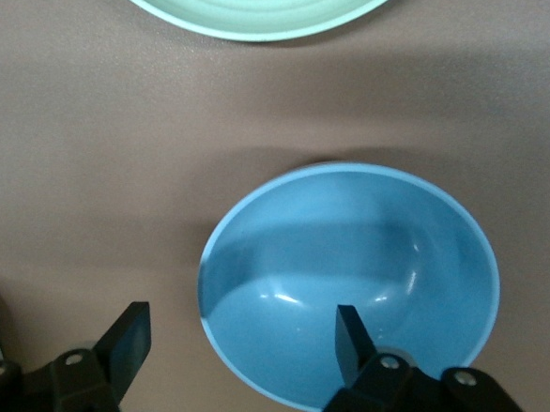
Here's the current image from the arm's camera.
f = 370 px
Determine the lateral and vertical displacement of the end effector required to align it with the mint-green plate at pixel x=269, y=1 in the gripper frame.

0.012 m right and 0.150 m up

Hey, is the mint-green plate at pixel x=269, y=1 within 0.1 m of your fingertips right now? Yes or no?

no

